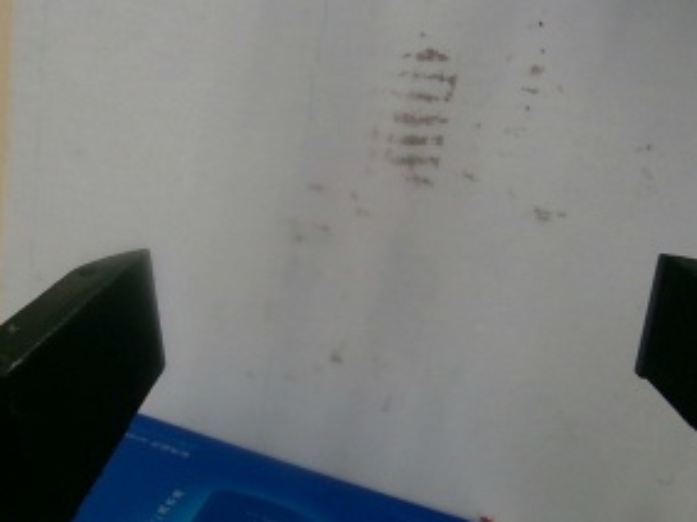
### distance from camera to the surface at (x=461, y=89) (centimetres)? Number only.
28.2

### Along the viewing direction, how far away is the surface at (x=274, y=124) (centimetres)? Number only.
30.6

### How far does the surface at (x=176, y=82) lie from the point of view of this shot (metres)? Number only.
0.315

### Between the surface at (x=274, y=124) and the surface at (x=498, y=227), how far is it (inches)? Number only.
5.5

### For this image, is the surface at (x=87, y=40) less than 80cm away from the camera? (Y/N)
Y

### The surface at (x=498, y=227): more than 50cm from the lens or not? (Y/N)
N

